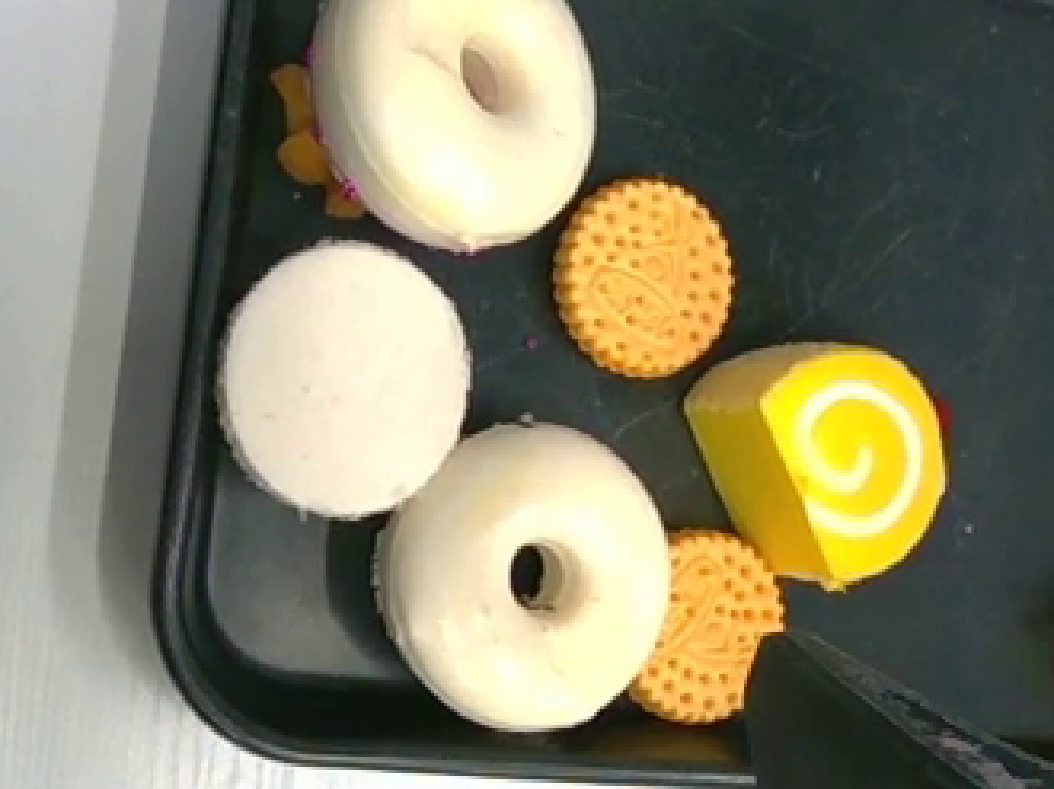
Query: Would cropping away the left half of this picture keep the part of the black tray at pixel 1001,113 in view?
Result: yes
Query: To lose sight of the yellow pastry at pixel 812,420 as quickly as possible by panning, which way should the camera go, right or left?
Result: left
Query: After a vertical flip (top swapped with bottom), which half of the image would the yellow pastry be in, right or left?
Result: right
